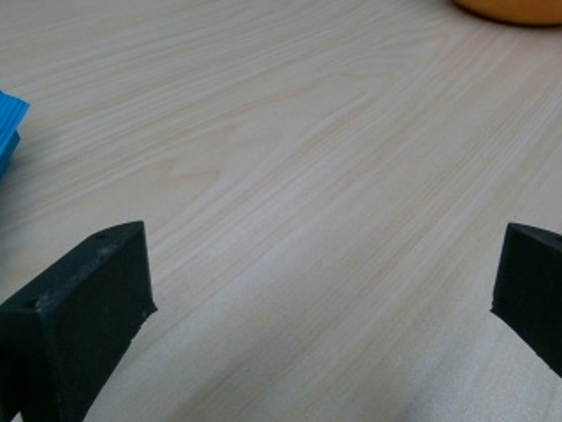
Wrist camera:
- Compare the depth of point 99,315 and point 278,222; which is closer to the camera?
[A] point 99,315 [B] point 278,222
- [A] point 99,315
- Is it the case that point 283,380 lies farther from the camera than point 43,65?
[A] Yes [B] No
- [B] No
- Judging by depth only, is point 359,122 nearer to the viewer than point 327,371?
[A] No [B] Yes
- [A] No
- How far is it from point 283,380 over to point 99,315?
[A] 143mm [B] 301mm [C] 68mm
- [C] 68mm
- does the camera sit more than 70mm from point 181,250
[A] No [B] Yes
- [B] Yes
